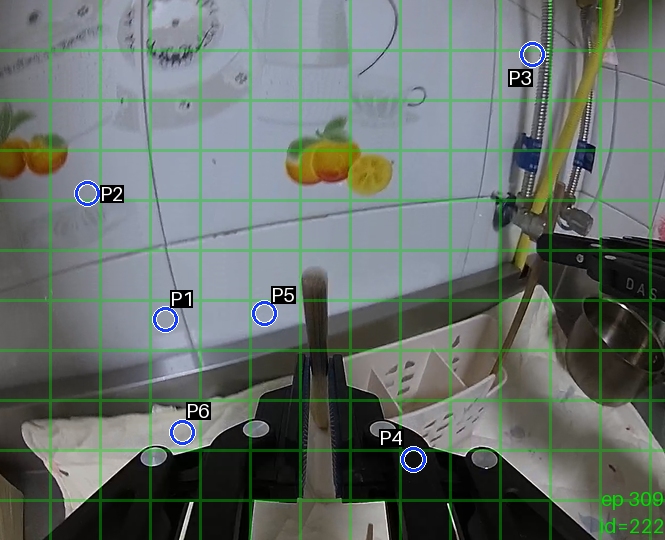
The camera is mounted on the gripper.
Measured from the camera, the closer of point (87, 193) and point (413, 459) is point (413, 459).
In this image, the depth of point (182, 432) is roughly 0.254 m.
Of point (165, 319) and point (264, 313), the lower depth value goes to point (165, 319).
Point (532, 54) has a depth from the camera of 0.285 m.
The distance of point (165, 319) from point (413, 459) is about 0.252 m.
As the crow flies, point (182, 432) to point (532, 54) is 0.567 m.
